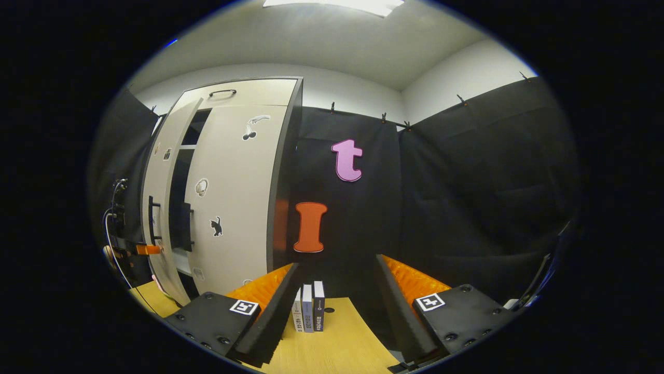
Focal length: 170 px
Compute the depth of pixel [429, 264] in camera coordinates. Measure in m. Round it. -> Approximately 0.73 metres
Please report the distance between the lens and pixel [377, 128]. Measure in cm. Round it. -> Approximately 112 centimetres
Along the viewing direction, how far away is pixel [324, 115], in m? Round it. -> Approximately 1.06 metres
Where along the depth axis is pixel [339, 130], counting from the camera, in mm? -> Approximately 1045 millimetres
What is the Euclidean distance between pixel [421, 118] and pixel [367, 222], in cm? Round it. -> Approximately 138 centimetres
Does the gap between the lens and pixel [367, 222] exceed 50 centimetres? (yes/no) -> Yes
